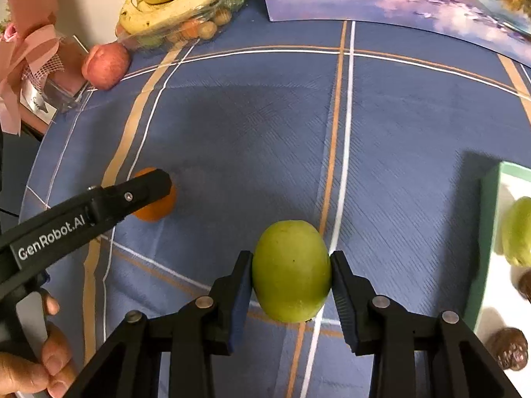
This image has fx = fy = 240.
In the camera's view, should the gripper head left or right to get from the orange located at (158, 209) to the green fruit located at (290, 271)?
Right
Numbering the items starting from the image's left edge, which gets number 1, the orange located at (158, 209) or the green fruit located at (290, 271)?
The orange
